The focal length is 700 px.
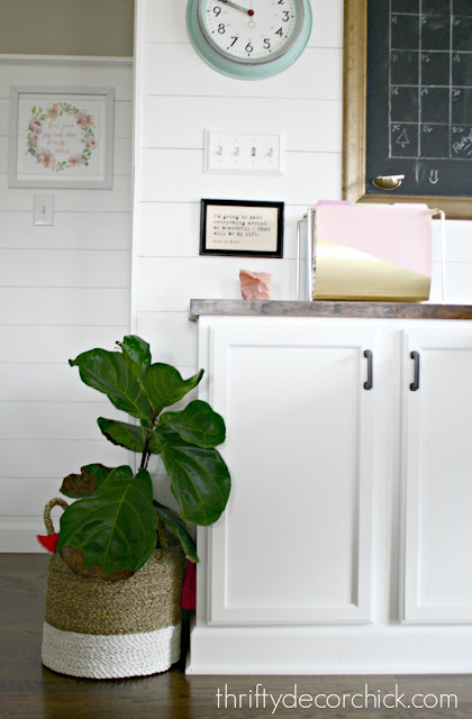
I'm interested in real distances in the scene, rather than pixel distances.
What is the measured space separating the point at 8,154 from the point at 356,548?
2.17m

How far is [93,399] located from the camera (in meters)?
2.94

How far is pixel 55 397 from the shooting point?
9.67 feet

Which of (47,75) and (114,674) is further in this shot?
(47,75)

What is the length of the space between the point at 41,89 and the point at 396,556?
2.33 m

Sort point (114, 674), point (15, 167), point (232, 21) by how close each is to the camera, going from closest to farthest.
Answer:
point (114, 674) < point (232, 21) < point (15, 167)

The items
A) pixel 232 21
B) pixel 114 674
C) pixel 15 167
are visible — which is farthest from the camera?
pixel 15 167

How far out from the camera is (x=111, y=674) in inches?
63.2

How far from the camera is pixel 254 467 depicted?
64.9 inches

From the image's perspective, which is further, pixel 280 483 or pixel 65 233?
pixel 65 233

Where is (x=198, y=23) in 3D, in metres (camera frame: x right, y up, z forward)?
(-0.11, 0.94, 1.96)

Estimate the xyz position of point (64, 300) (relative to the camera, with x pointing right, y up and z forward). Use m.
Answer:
(-0.72, 0.25, 2.95)

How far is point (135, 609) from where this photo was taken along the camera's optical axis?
162 cm

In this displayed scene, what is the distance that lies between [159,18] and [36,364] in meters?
1.51

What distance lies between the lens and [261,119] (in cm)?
200

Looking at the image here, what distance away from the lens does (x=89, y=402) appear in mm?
2941

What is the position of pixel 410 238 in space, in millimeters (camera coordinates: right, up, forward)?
(439, 303, 1760)

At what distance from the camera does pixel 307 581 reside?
1.64m

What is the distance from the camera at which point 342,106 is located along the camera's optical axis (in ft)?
6.58

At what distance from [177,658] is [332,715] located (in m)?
0.43

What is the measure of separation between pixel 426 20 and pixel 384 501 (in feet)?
4.50

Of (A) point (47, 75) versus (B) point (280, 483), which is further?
(A) point (47, 75)

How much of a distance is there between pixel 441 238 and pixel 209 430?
3.21 feet
